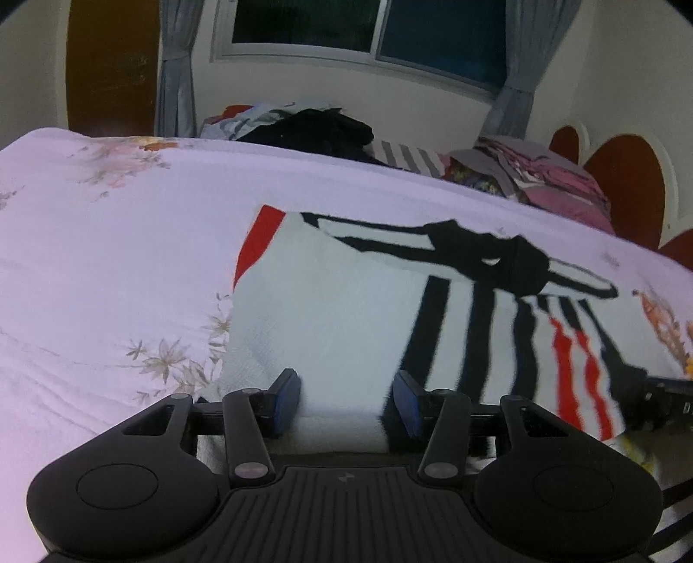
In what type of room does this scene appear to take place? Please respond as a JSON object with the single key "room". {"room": "bedroom"}
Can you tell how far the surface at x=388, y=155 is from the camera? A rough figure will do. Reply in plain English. From the lens, the surface at x=388, y=155 is about 54 in away.
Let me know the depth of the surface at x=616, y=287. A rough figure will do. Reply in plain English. The camera sees the surface at x=616, y=287 at a depth of 12 in.
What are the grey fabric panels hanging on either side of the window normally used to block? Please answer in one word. Light
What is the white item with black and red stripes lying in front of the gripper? It is a folded garment.
